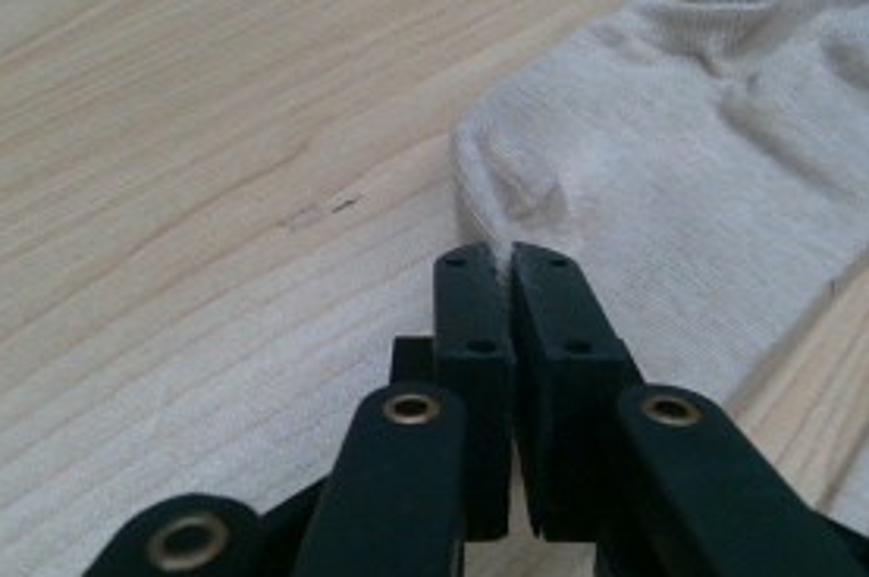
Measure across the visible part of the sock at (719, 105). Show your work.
Physical size: about 8.2 cm
Edge pixels: (621, 11), (866, 245)
Apparent size = sqrt((866 - 621)^2 + (245 - 11)^2) = 339 px
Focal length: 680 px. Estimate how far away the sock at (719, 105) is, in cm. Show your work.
Distance from the camera = focal length * physical size / apparent size = 680 * 8.2 / 339 = 16.4 cm
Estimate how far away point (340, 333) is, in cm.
13.7
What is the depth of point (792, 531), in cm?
5.5
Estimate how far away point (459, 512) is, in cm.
6.1
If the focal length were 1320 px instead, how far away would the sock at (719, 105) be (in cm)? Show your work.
Distance from the camera = focal length * physical size / apparent size = 1320 * 8.2 / 339 = 31.9 cm
